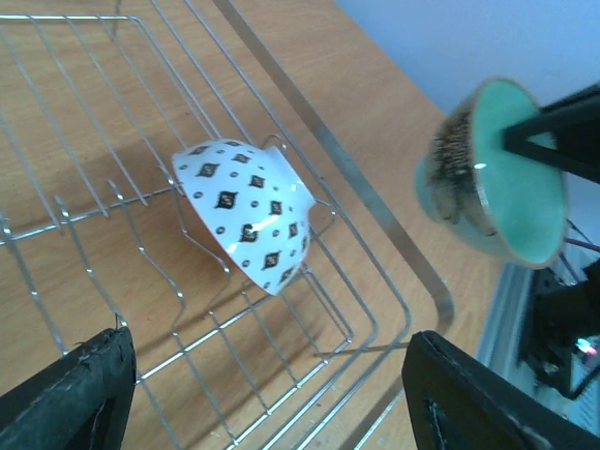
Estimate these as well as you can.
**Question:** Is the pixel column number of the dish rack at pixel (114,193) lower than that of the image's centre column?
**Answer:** yes

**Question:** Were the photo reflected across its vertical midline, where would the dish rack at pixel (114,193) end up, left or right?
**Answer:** right

